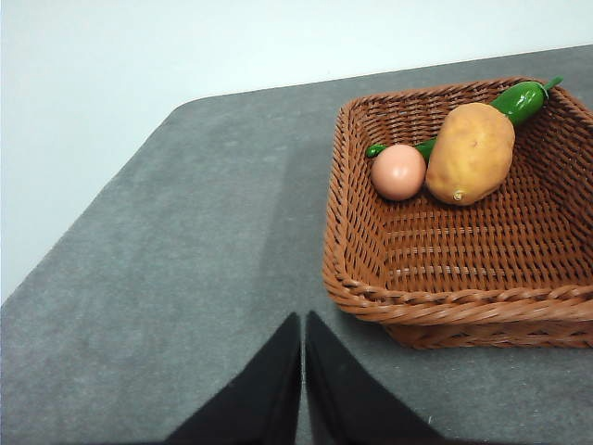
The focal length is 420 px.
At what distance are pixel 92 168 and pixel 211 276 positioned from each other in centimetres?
60.3

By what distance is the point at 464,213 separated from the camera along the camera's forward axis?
0.32m

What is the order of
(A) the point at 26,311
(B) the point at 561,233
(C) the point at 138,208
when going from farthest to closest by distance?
(C) the point at 138,208 > (A) the point at 26,311 > (B) the point at 561,233

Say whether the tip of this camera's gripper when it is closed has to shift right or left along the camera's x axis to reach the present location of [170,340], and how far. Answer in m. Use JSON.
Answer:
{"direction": "left", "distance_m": 0.088}

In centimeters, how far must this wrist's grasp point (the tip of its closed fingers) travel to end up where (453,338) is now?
13.2

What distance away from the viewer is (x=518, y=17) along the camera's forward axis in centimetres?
63.9

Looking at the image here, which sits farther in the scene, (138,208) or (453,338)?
(138,208)

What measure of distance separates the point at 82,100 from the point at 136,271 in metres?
0.52

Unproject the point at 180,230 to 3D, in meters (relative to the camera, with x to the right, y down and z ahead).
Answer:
(-0.113, 0.007, 0.385)

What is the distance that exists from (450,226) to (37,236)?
0.86 metres

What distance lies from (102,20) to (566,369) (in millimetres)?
745

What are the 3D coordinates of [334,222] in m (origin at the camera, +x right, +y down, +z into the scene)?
(0.018, -0.001, 0.251)

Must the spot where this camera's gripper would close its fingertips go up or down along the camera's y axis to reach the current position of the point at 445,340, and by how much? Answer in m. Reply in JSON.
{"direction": "down", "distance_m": 0.034}

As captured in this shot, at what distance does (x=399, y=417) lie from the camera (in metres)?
0.07

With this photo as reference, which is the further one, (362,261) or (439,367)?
(362,261)

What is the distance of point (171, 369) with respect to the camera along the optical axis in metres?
0.26

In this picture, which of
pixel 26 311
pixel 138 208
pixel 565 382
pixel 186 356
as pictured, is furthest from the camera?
pixel 138 208

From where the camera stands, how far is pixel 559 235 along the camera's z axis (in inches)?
11.41

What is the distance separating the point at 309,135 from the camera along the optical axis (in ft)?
1.71

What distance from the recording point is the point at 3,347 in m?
0.29

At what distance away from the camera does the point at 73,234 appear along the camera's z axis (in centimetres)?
40.7

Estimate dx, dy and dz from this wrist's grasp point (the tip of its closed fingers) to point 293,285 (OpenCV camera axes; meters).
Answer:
(-0.008, 0.015, 0.180)

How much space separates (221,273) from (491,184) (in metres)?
0.21

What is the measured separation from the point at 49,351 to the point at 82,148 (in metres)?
0.60

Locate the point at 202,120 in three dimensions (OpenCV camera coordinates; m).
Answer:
(-0.153, -0.155, 0.640)

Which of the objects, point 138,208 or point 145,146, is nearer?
point 138,208

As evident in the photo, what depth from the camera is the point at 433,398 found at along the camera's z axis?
0.22 metres
